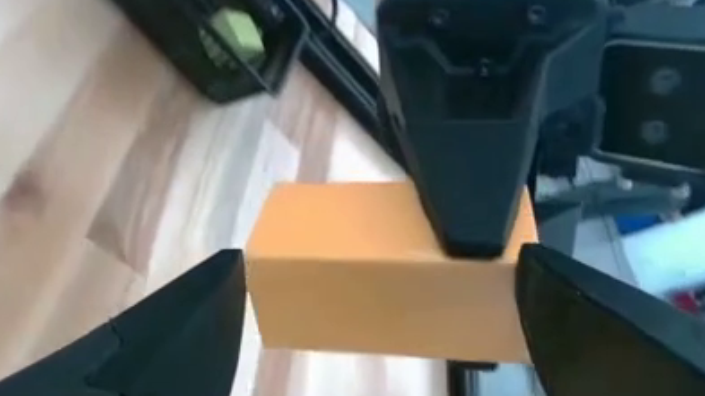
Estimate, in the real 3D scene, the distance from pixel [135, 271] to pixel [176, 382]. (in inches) 10.0 inches
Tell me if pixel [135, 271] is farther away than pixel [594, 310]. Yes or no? yes
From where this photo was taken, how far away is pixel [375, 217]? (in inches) 5.0 inches
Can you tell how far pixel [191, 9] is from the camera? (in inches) 14.2 inches
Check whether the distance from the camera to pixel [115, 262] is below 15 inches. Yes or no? yes
